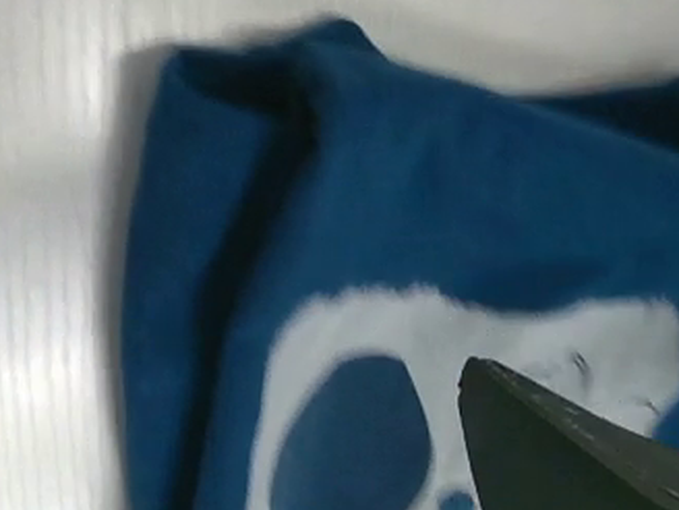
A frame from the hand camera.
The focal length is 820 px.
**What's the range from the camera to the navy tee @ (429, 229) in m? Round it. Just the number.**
0.23

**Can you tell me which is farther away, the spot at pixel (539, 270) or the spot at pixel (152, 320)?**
spot at pixel (539, 270)

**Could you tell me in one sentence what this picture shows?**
A rumpled blue piece of fabric with a white printed design lies on a pale, finely striped surface, with a dark gripper finger reaching in from the lower right.

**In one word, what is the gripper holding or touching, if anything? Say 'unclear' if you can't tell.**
Unclear

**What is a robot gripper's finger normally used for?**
Grasping and holding objects

